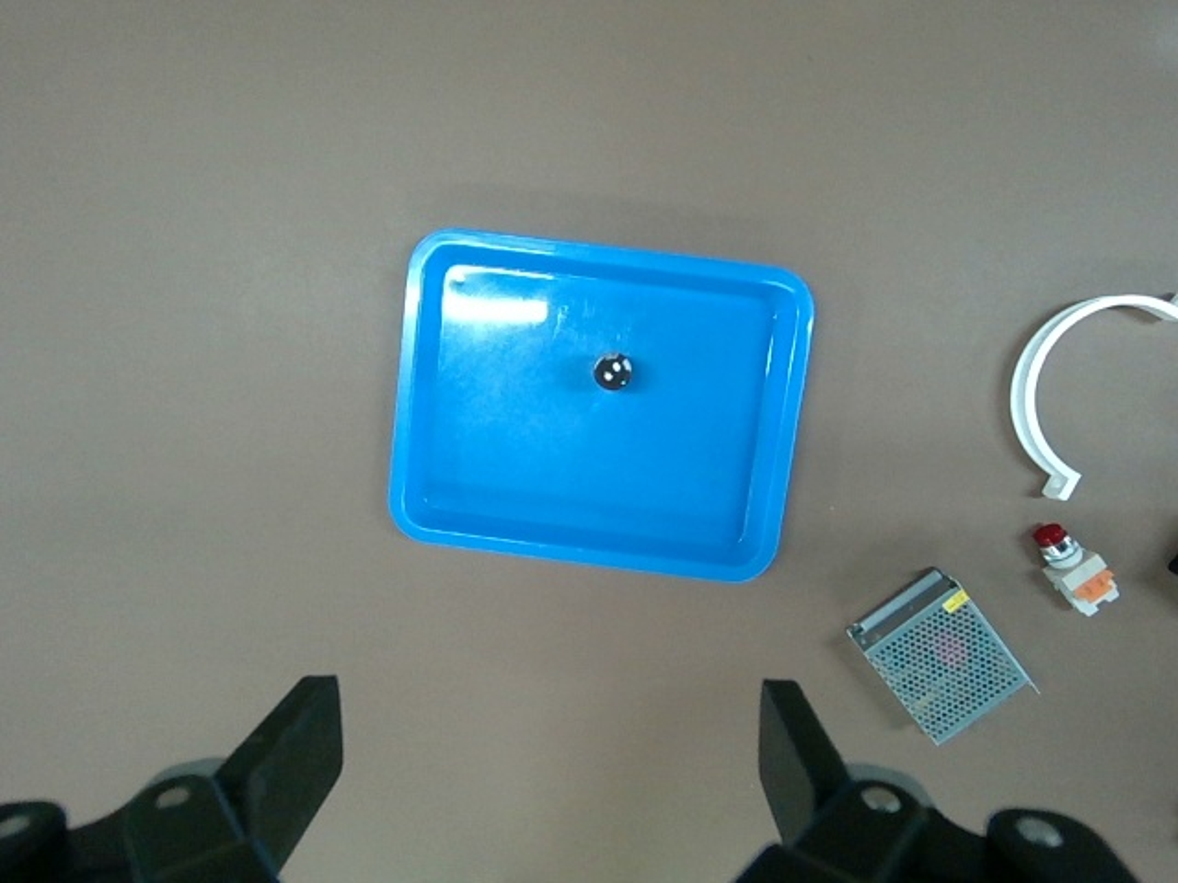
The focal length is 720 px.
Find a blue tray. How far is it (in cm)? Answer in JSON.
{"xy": [427, 462], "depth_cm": 63.1}
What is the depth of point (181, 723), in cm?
67.0
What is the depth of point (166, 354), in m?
0.626
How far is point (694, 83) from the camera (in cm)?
58.8
